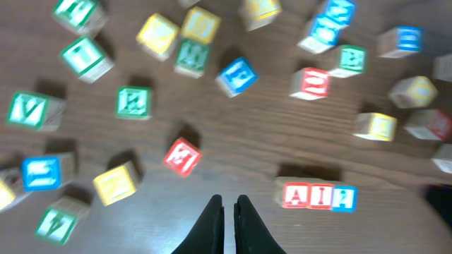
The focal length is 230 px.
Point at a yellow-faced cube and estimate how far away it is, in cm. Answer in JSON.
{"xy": [376, 124], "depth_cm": 27.9}
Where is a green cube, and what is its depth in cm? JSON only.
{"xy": [193, 53], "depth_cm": 24.0}
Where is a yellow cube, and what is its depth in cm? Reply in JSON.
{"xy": [201, 23], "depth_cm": 24.2}
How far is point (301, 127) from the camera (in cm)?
29.4
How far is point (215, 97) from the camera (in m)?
0.275
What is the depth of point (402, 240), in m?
0.322
